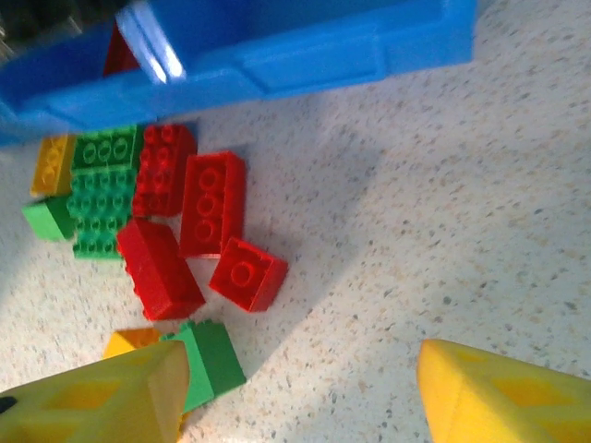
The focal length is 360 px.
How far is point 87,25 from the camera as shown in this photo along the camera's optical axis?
10.3 centimetres

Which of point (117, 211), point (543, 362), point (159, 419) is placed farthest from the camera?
point (117, 211)

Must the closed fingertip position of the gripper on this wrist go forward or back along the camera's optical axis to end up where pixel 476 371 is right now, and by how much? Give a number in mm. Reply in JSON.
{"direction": "back", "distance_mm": 21}

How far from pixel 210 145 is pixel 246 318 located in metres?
0.121

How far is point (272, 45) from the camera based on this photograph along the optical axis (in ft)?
0.577

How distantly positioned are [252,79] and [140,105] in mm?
84

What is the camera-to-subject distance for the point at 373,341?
0.611ft

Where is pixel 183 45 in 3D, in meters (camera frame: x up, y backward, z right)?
(0.096, -0.191, -0.060)

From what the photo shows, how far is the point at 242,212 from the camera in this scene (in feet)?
0.748

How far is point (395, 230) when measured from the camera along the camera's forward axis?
0.629ft

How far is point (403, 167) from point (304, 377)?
0.416 feet

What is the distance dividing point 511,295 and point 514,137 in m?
0.078

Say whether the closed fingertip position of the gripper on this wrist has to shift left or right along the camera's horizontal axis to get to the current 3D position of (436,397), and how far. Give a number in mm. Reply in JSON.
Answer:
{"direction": "right", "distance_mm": 31}

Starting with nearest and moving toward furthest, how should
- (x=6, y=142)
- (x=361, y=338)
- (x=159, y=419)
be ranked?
(x=159, y=419), (x=361, y=338), (x=6, y=142)

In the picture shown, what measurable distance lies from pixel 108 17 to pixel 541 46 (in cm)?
19.5

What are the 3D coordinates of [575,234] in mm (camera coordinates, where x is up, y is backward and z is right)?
(-4, -160, 125)

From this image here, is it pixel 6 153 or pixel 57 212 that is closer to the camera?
pixel 57 212

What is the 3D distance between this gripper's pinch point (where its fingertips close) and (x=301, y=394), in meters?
0.118

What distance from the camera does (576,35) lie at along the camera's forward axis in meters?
0.174

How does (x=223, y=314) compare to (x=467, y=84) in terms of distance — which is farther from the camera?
(x=223, y=314)

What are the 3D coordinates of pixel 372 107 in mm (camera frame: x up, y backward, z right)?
(68, -210, 44)

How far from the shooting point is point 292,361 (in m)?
0.201

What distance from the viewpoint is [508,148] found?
177 millimetres

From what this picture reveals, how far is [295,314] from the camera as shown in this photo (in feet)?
0.674

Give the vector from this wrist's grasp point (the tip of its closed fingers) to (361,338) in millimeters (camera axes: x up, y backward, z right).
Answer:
(-25, -96, 32)

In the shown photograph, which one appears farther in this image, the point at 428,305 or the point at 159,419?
the point at 428,305

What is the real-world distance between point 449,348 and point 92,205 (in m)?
0.256
